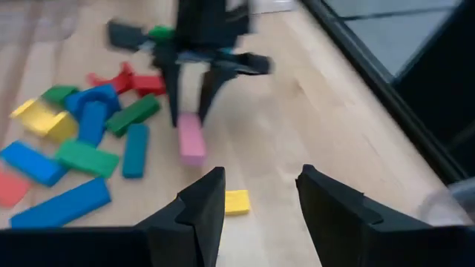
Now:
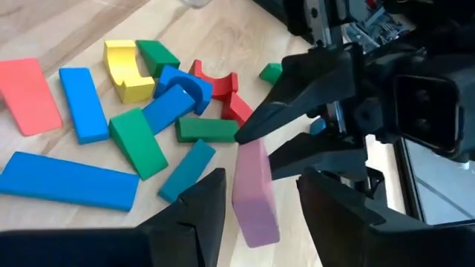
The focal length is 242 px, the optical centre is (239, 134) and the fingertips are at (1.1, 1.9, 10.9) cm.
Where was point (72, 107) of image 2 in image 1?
[27, 170]
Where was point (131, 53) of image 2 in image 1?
[36, 106]
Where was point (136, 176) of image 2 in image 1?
[99, 177]
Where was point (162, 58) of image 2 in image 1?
[61, 94]
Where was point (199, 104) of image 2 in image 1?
[110, 104]
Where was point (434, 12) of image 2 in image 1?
out of view
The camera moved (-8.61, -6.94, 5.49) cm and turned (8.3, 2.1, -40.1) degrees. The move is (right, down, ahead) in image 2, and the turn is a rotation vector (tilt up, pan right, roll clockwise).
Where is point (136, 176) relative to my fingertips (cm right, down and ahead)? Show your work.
Same point in image 1: (99, 177)
Lens distortion: small
Corrected for the turn = (99, 177) rotated by (-8.3, -2.1, 40.1) degrees = (80, 105)
Shift in y = 105 - 176 = -71 px
Pixels from centre = 105 - 134 = -29 px
Depth = (focal length · move down - pixels from centre · move ahead) / shift = (242 · (-6.94) - (-29) · 5.49) / (-71) = (-1679.48 - (-159.21)) / (-71) = -1520.27 / (-71) = 21.4 cm
Right of the camera = (x - centre x) · depth / focal length = (136 - 239) · 21.4 / 242 = -9.1 cm
Down from the camera = (y - centre y) · depth / focal length = (176 - 134) · 21.4 / 242 = 3.7 cm
Offset = (right, down, depth) - fingertips = (-9.1, 3.7, 21.4) - (1.1, 1.9, 10.9) = (-10.2, 1.8, 10.5) cm
If I closed now, would that point be between the fingertips? no
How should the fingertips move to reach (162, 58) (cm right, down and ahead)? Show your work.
Same point in image 1: (61, 94)
Lens distortion: small
Corrected for the turn = (61, 94) rotated by (-8.3, -2.1, 40.1) degrees = (112, 21)
Shift in x = 112 - 162 = -50 px
Pixels from centre = 112 - 239 = -127 px
Depth = (focal length · move right - pixels from centre · move ahead) / shift = (242 · (-8.61) - (-127) · 5.49) / (-50) = (-2083.62 - (-697.23)) / (-50) = -1386.39 / (-50) = 27.7 cm
Right of the camera ≈ -8.9 cm
Down from the camera ≈ -8.8 cm
Offset = (right, down, depth) - fingertips = (-8.9, -8.8, 27.7) - (1.1, 1.9, 10.9) = (-10.0, -10.7, 16.8) cm
If I closed now, would that point be between the fingertips? no
